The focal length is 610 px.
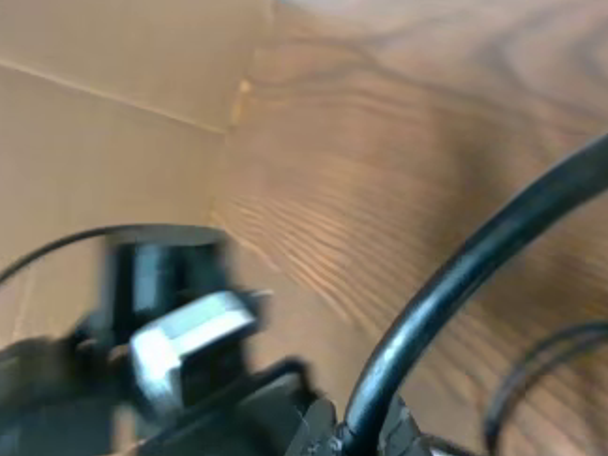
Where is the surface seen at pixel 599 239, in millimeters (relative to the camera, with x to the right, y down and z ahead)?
(173, 7, 346)

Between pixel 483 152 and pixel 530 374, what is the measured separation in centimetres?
16.8

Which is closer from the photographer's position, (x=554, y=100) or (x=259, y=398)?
(x=259, y=398)

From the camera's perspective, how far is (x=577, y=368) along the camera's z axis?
1.115 feet

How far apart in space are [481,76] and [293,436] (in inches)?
12.63

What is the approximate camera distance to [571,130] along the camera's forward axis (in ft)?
1.250

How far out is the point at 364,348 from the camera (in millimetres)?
522

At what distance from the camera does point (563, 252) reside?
14.42 inches

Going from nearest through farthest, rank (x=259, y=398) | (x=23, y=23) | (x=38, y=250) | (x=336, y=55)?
(x=259, y=398) → (x=336, y=55) → (x=23, y=23) → (x=38, y=250)

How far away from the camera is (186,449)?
278 millimetres

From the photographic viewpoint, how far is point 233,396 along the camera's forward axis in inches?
11.75

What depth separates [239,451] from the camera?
0.899 feet

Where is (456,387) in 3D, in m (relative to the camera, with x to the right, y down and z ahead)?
(0.107, 0.111, 0.419)

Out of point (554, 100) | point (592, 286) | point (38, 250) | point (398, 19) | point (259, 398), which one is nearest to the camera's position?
point (259, 398)

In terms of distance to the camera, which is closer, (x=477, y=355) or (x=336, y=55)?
(x=477, y=355)

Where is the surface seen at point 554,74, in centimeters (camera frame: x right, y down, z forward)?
(17.1, -10.5, 40.4)

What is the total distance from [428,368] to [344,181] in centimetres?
23.3

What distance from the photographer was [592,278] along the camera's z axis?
0.345 m

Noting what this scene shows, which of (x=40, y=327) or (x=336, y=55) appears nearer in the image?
(x=336, y=55)

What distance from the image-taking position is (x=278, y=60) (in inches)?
33.20

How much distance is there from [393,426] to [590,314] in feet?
1.000

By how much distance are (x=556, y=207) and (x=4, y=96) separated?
855 millimetres

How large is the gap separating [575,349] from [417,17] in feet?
1.157
